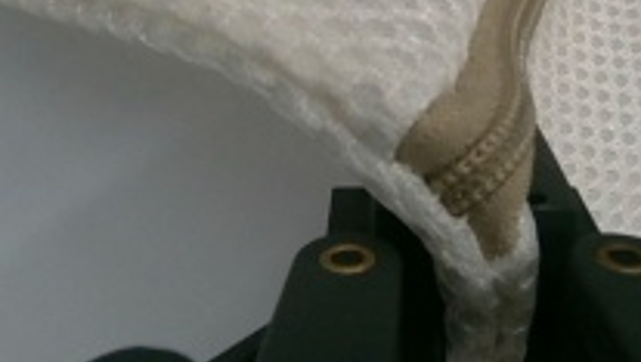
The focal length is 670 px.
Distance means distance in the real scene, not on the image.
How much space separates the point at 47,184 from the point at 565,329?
98 mm

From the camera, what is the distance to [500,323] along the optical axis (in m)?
0.08

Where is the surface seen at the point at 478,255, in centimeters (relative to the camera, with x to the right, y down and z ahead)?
(1.8, 0.8, 7.6)

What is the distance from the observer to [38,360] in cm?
12.0

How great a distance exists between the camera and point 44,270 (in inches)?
4.95

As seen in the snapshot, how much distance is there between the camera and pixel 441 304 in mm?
82

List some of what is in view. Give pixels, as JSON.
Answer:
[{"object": "zipper tape", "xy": [487, 156]}]

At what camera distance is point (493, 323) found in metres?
0.08

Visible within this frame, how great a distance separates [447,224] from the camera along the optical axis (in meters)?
0.08

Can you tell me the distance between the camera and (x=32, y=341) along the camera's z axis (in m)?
0.12

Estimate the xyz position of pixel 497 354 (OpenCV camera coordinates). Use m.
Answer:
(0.021, 0.021, 0.082)

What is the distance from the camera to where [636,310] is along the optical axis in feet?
0.20
